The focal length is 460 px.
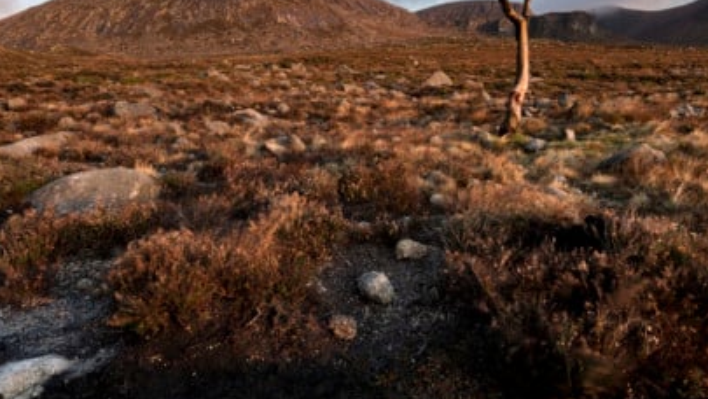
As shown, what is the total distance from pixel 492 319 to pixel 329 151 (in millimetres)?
7373

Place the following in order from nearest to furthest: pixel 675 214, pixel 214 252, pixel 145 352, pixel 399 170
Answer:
pixel 145 352 → pixel 214 252 → pixel 675 214 → pixel 399 170

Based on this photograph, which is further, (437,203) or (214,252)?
(437,203)

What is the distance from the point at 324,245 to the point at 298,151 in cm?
547

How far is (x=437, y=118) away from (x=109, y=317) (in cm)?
1415

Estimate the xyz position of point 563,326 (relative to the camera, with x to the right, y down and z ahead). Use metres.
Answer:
(1.47, 0.85, 3.24)

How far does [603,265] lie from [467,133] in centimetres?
929

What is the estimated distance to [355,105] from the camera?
63.3ft

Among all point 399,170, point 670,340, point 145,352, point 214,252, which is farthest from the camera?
point 399,170

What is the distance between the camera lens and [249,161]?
382 inches

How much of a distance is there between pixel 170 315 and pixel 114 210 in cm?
306

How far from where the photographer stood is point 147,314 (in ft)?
14.3

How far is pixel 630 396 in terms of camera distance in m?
3.03

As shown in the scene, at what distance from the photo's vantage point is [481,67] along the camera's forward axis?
41.3 metres

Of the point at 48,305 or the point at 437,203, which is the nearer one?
the point at 48,305

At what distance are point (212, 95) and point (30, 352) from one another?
22.0m

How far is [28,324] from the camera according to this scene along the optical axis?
15.5ft

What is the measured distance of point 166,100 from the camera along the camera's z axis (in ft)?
73.1

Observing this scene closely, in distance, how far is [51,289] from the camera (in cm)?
530

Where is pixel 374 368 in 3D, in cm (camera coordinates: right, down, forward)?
(19, 125, 377)

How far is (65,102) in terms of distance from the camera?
22.1 metres

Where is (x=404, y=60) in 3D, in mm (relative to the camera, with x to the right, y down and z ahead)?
(5996, -16060, 50824)
